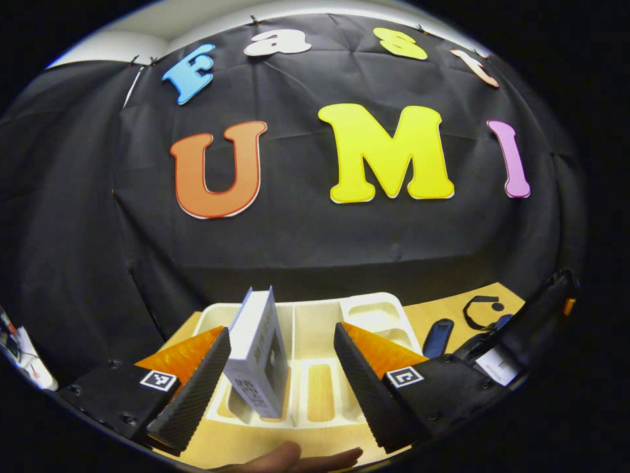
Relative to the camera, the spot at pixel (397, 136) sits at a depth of 0.431 m.
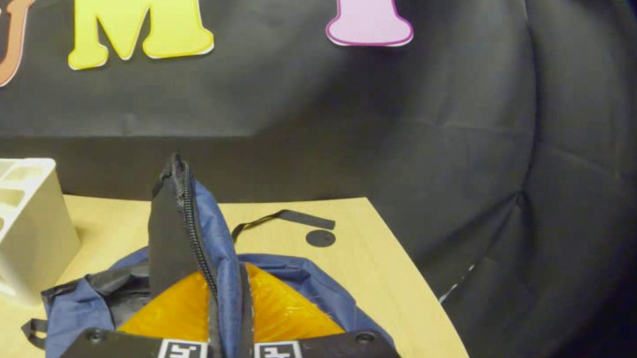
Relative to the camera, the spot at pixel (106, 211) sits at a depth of 0.522 m.
